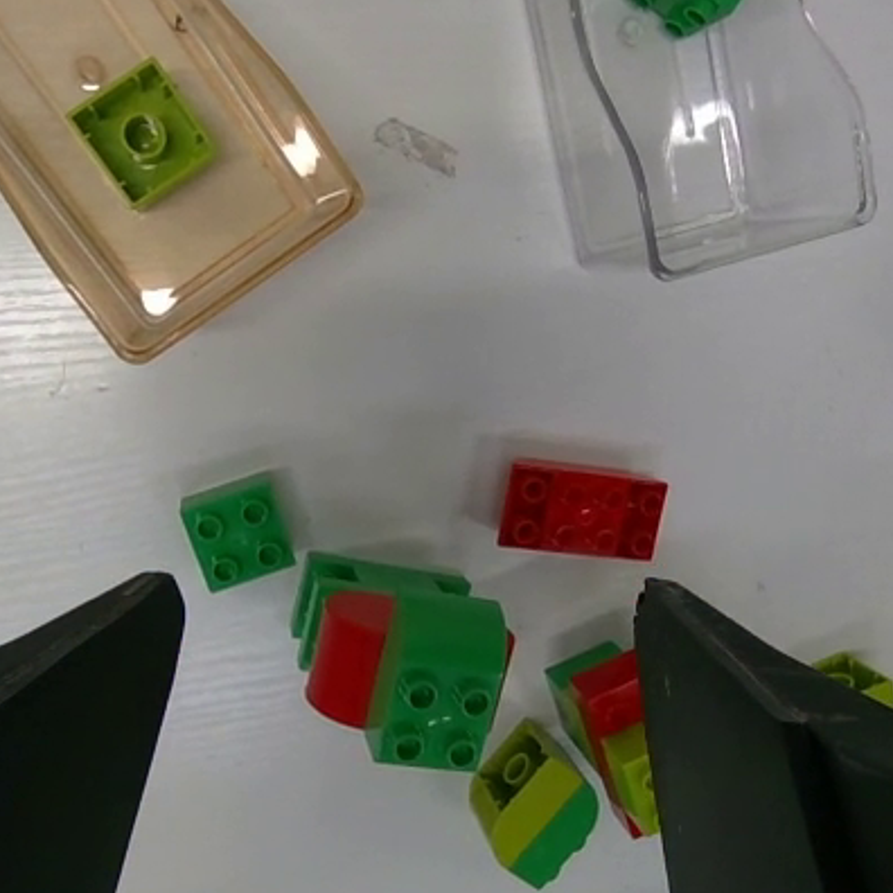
how far do the fingers have to go forward to get to the green lego seen at column 140, row 129
[A] 297 millimeters
[B] 180 millimeters
[B]

For alignment with the green brick seen at column 445, row 650, is a rightward move of the end effector required?
[A] No
[B] Yes
[B]

The green lego seen at column 140, row 129 — left of the gripper or not?
[A] No
[B] Yes
[B]

How much approach distance remains between the fingertips and the green brick seen at column 445, row 650?
[A] 23 millimeters
[B] 43 millimeters
[B]

